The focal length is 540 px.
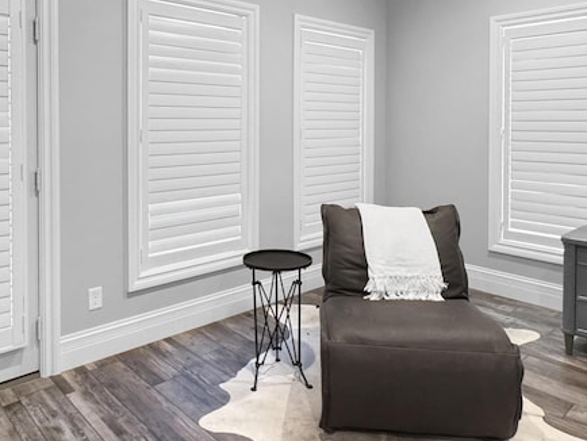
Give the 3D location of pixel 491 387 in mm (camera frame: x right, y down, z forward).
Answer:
(783, 661, 2210)

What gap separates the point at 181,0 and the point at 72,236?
1564 millimetres

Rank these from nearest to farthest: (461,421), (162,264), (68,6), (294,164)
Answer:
(461,421) < (68,6) < (162,264) < (294,164)

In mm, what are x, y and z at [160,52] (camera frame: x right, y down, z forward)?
(-800, -1010, 3205)

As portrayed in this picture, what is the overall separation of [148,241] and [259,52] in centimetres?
154

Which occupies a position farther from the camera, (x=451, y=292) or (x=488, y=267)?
(x=488, y=267)

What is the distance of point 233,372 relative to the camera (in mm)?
2948

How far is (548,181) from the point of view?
13.3 feet

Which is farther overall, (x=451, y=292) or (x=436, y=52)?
(x=436, y=52)

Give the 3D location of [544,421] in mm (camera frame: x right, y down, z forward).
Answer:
(1124, 902, 2521)

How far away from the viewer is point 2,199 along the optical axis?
2.61 meters

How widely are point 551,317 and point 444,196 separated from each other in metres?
1.26

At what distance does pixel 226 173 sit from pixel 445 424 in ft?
6.91

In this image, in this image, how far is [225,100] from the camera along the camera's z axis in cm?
360

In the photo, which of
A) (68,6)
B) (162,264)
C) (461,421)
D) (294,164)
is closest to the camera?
(461,421)

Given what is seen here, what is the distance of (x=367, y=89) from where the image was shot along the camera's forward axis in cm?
473

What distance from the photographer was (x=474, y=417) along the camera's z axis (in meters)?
2.26

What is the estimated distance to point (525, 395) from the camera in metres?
2.78

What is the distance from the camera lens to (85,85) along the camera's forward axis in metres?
2.89

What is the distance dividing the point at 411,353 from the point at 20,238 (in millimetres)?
1963

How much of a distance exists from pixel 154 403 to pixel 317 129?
2506mm

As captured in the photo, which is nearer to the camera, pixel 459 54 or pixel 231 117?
pixel 231 117

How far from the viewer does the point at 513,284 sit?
427 centimetres
